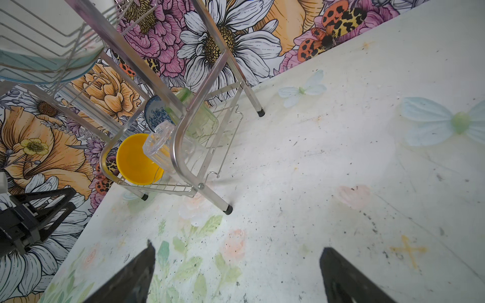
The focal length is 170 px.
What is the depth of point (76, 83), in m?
0.664
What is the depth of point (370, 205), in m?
0.197
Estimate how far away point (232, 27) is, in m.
0.436
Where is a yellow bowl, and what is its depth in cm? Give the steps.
Pixel: (140, 172)
Edge pixels: (127, 138), (147, 184)
Span in the image = √((147 - 127)² + (184 - 138)²) = 50 px
Physical span ≈ 10.5 cm
Depth = focal length × physical span / span in the image = 170 × 10.5 / 50 = 35.7 cm
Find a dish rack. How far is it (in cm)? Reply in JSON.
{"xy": [194, 178], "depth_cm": 23.9}
